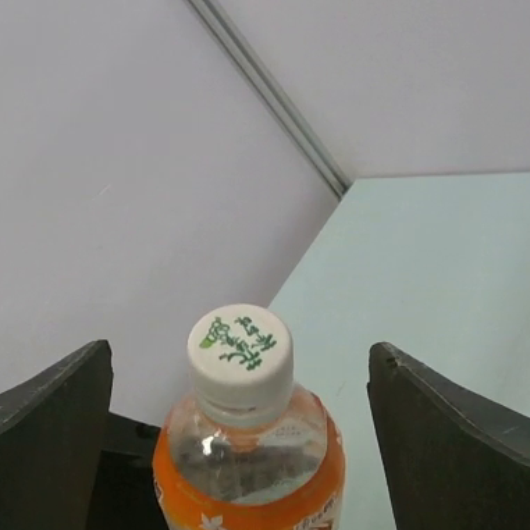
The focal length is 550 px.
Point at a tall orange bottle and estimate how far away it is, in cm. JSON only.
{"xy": [251, 456], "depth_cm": 17.4}
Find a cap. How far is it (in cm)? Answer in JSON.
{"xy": [241, 344], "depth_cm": 15.6}
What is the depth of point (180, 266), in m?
0.901
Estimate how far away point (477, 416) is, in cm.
9.2
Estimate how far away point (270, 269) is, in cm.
100.4
